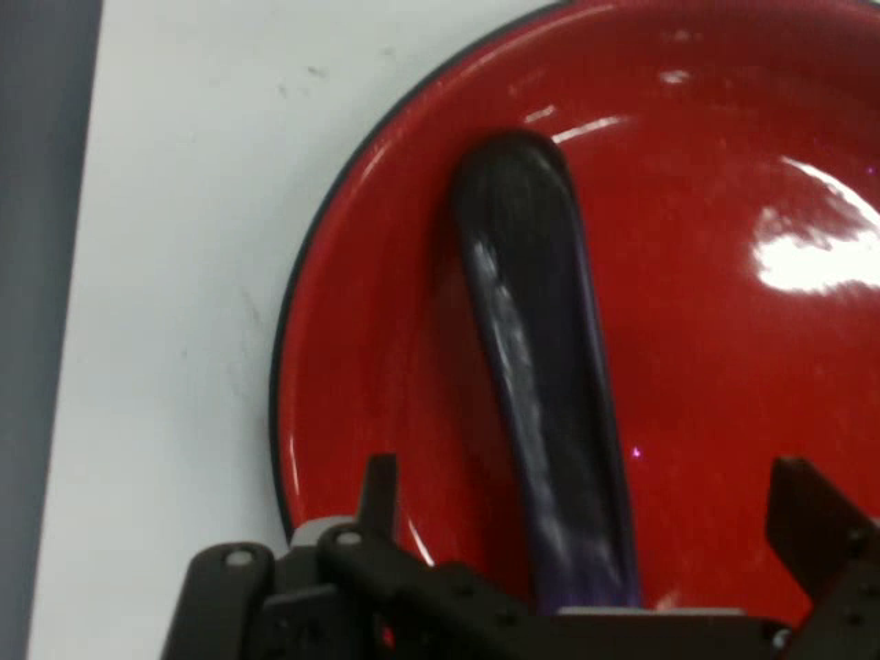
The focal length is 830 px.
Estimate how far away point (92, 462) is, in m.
0.280
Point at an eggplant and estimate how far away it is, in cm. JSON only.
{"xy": [542, 400], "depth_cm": 24.7}
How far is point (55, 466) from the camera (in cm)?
28.2
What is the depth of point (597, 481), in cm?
24.4
